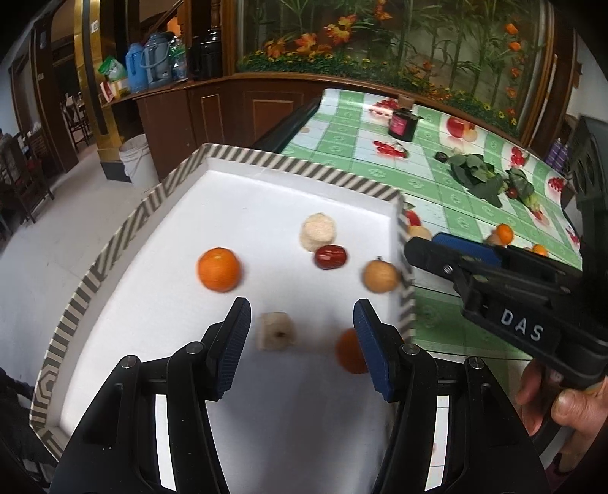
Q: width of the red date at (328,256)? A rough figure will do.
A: Best guess: 19 mm.
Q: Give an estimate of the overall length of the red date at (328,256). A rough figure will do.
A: It measures roughly 27 mm.
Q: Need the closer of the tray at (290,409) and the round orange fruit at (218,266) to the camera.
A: the tray
